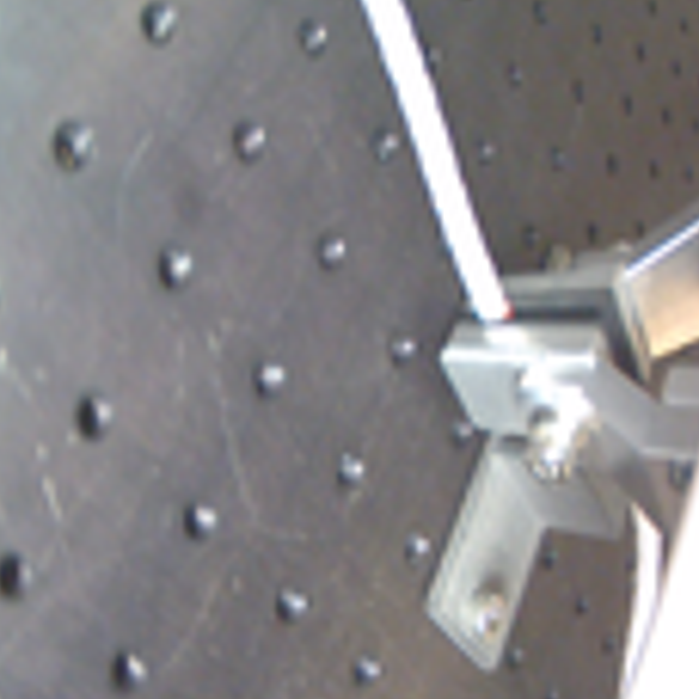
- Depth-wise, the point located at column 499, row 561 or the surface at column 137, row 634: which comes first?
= surface at column 137, row 634
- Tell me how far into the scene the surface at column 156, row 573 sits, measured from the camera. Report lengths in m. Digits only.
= 0.104
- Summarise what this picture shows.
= A blurry close-up shows a dark surface dotted with a regular pattern of holes, with metal brackets and a thin white rod-like piece on the right side.
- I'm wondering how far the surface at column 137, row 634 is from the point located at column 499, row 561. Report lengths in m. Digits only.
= 0.090
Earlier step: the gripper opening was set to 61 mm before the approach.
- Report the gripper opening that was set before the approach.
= The gripper opening was set to 61 mm.
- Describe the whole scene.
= A dark, scratched surface with rows of small round holes fills most of the view. On the right, silvery brackets and fasteners are clustered together, and a narrow white strip runs from the top edge down to them. The image is soft and tilted, with bright white areas at the lower right.
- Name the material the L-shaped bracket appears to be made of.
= Silvery metal
